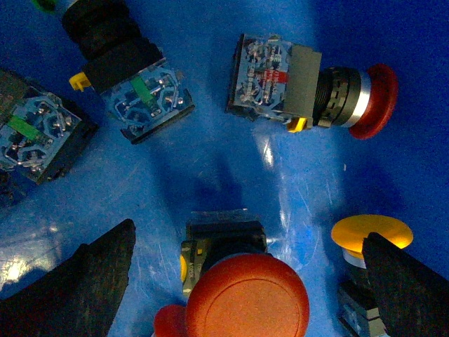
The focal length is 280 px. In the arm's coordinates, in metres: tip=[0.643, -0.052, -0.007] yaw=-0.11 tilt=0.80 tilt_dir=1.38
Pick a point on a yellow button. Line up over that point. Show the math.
Yellow button: at (355, 228)
Spot straight below the gripper: (241, 233)
Gap right in the picture ≈ 0.065 m
Gap up in the picture ≈ 0.005 m
Picture right, in the arm's axes = (cos(yaw), sin(yaw)) = (cos(-0.11), sin(-0.11)) = (0.994, -0.110)
Picture up, in the arm's axes = (-sin(yaw), cos(yaw)) = (0.110, 0.994)
Move = gap right × picture right + gap up × picture up = 0.065 × (0.994, -0.110) + 0.005 × (0.110, 0.994) = (0.065, -0.002) m
Goal = tip + move = (0.643, -0.052) + (0.065, -0.002) = (0.708, -0.054) m
Distance to move = √(0.065² + (-0.002)²) = 0.065 m
Lined up before moving (within 0.02 m)? 0.065 ≥ 0.02, so no
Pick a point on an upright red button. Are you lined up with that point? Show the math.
Upright red button: at (247, 298)
Spot straight below the gripper: (241, 233)
Gap right in the picture ≈ -0.004 m
Gap up in the picture ≈ -0.021 m
Picture right, in the arm's axes = (cos(yaw), sin(yaw)) = (cos(-0.11), sin(-0.11)) = (0.994, -0.110)
Picture up, in the arm's axes = (-sin(yaw), cos(yaw)) = (0.110, 0.994)
Move = gap right × picture right + gap up × picture up = -0.004 × (0.994, -0.110) + (-0.021) × (0.110, 0.994) = (-0.006, -0.020) m
Goal = tip + move = (0.643, -0.052) + (-0.006, -0.020) = (0.637, -0.072) m
Distance to move = √((-0.006)² + (-0.020)²) = 0.021 m
Lined up (within 0.02 m)? 0.021 ≥ 0.02, so no
